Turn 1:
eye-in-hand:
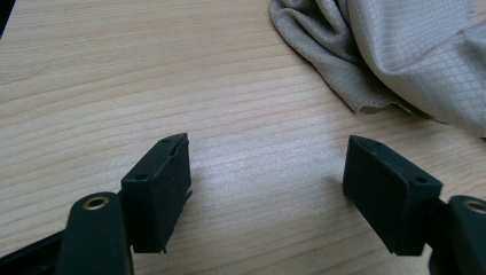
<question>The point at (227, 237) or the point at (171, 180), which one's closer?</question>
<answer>the point at (171, 180)</answer>
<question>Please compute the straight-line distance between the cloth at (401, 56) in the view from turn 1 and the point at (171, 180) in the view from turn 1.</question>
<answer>11.2 cm</answer>
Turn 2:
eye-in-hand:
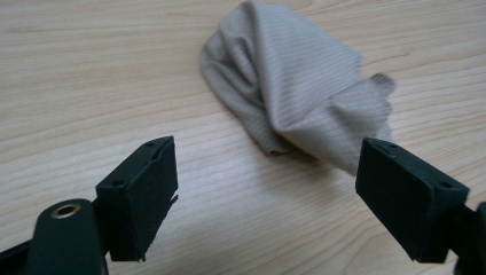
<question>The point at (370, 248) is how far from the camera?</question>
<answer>12.3 cm</answer>
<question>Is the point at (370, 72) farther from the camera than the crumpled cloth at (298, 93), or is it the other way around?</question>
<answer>the point at (370, 72)</answer>
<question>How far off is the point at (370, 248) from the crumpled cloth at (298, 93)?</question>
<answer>8.9 cm</answer>
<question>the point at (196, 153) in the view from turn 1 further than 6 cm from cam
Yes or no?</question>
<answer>yes</answer>
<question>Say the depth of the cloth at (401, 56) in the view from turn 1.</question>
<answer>11.2 cm</answer>
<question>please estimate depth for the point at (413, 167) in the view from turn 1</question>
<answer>6.7 cm</answer>
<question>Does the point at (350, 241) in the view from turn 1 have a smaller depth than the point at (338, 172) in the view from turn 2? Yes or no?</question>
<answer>yes</answer>
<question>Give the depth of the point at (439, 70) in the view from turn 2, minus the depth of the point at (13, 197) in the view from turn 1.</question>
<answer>10.3 cm</answer>
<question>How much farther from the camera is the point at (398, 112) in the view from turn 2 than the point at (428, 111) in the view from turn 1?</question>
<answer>7.3 cm</answer>
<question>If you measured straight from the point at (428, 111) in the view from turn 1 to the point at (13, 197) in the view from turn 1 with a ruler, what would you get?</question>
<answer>17.4 cm</answer>
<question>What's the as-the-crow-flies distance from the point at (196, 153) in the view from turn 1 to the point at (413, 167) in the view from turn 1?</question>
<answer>8.1 cm</answer>
